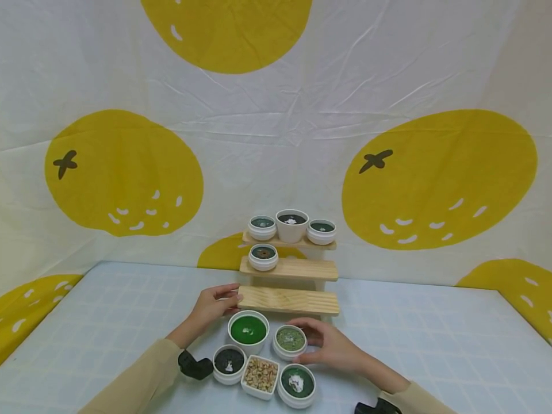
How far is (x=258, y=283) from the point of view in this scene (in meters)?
0.663

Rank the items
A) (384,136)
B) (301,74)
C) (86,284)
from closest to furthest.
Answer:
1. (301,74)
2. (384,136)
3. (86,284)

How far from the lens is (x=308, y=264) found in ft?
1.929

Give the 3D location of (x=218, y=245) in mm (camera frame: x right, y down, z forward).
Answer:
(-145, 107, 650)

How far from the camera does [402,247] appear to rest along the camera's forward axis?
637 mm

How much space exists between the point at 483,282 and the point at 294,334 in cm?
49.0

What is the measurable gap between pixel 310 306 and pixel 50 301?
0.554 metres

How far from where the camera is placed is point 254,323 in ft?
1.636

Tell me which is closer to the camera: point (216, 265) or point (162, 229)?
point (162, 229)

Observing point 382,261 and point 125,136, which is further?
point 382,261

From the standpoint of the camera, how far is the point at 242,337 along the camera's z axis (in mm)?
470

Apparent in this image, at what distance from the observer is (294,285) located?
2.148ft

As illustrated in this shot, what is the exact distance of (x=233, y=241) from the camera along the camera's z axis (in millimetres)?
645

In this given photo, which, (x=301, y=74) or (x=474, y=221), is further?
(x=474, y=221)

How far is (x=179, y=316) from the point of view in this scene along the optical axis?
55.0cm

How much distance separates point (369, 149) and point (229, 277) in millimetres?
466

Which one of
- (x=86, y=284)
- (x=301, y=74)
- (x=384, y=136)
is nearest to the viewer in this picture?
(x=301, y=74)

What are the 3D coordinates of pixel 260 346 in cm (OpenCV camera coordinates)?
(-3.0, 29.1, 49.9)

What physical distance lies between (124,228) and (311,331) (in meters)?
0.489

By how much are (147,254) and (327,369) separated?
485 mm

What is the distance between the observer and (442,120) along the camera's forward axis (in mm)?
481

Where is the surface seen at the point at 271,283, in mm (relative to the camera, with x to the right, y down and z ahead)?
(-12, 210, 659)

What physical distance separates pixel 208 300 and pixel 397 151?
1.525ft
